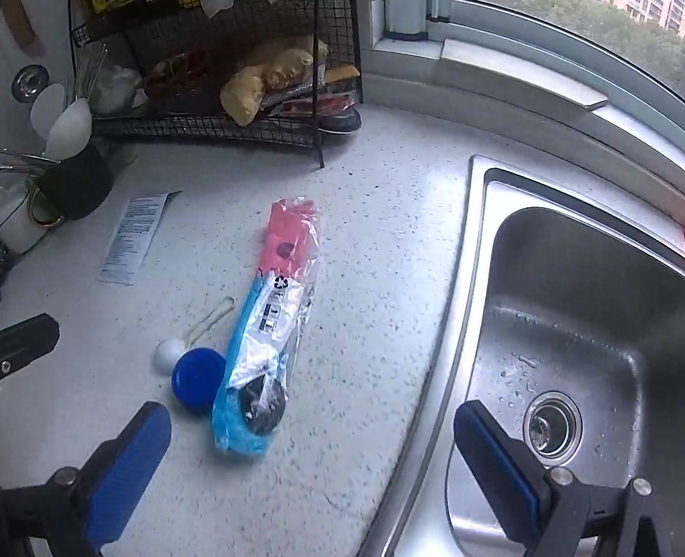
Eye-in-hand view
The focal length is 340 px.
### The long pink-and-blue plastic wrapper at [269, 327] is how far from the sink at [587, 344]? Say it as you would aloud.
forty-eight centimetres

### The point at [418, 381] is how far from the blue round cap at [197, 380]? Say it as you would aloud.
fifteen centimetres

### The point at [495, 55] is how far from the point at [89, 342]? Say it as you would aloud.
fifty-five centimetres

